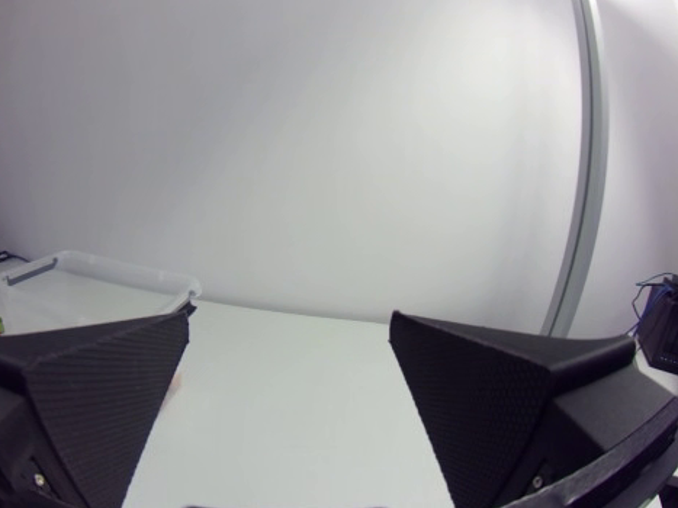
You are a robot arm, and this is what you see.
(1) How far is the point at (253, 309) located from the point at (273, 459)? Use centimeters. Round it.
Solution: ~46cm
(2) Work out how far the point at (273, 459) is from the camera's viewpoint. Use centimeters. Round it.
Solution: ~35cm
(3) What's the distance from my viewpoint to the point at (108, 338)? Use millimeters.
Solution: ~55mm
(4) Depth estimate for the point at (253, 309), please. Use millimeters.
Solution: ~776mm
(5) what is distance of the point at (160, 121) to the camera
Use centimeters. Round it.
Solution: ~66cm
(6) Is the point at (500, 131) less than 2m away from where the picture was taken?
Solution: yes
